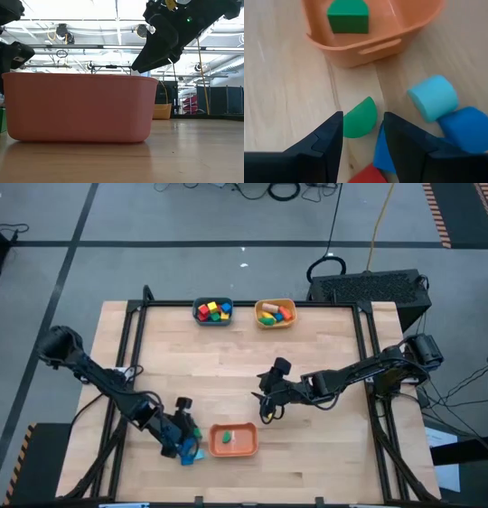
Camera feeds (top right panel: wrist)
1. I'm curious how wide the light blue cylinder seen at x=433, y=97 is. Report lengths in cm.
3.4
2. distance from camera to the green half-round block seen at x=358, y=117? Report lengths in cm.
12.8
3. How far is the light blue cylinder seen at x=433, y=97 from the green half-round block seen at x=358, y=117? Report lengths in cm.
6.6
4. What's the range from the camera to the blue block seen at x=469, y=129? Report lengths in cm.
12.9
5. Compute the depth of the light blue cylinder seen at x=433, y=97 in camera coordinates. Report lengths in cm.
13.9
